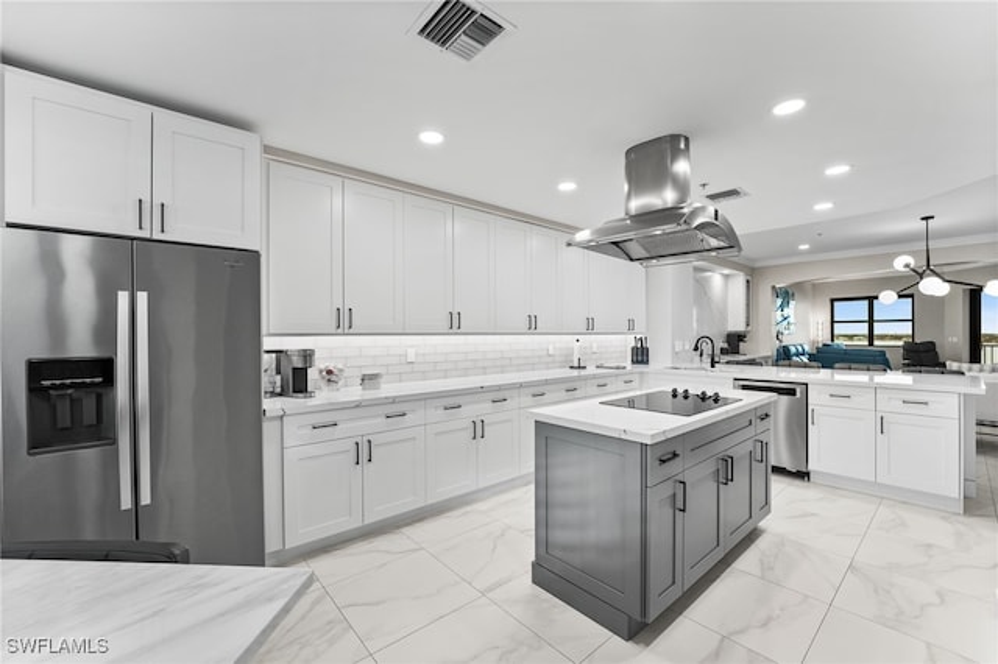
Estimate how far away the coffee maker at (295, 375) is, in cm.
293.0
